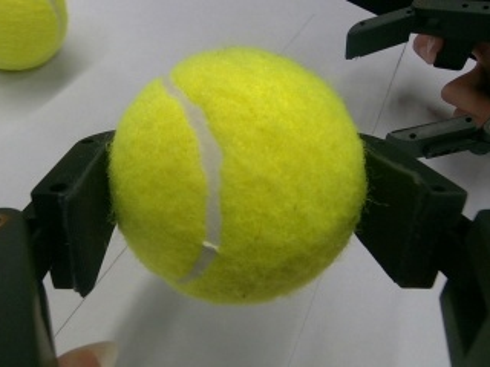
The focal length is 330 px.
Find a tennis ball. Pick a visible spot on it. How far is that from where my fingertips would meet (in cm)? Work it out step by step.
Where the fingertips would meet: pixel (222, 169), depth ≈ 10.8 cm
Tennis ball: pixel (238, 176), depth ≈ 7.3 cm
Forward = object depth − fingertip depth = 7.3 − 10.8 = -3.5 cm
Right of the fingertips ≈ 0.2 cm
Down from the fingertips ≈ 0.3 cm
Distance = √(forward² + right² + down²) = √((-3.5)² + 0.2² + 0.3²) = 3.5 cm
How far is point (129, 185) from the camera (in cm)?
8.3
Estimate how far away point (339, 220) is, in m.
0.080
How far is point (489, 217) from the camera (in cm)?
6.8
